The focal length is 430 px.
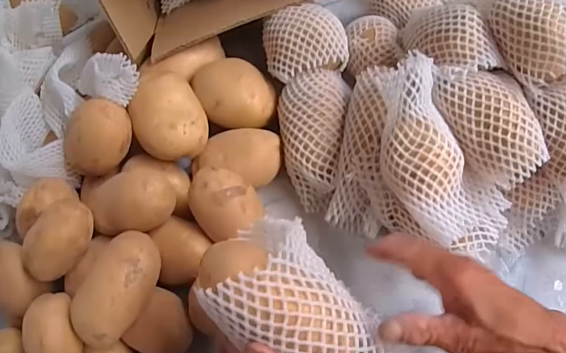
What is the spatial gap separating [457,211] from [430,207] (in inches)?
1.05

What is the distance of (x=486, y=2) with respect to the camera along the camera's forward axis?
365 millimetres

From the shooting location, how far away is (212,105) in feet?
1.535

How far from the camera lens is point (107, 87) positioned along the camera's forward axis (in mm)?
420

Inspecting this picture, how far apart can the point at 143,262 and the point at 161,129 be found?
0.445 ft

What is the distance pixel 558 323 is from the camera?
232 mm

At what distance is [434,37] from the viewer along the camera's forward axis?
38.2cm

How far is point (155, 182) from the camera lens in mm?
394

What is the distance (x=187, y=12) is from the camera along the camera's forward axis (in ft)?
1.822

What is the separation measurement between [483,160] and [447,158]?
0.118ft

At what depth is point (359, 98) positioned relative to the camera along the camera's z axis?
0.422 meters

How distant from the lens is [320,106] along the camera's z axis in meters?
0.438

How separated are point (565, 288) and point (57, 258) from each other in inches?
20.64

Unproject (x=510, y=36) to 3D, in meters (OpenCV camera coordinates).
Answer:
(0.203, -0.136, 0.339)

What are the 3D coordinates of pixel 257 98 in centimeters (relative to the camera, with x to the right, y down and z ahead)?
(-3.1, -8.7, 47.4)

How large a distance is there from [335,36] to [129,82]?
230 millimetres

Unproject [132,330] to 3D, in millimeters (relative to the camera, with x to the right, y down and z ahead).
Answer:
(-158, 149, 393)
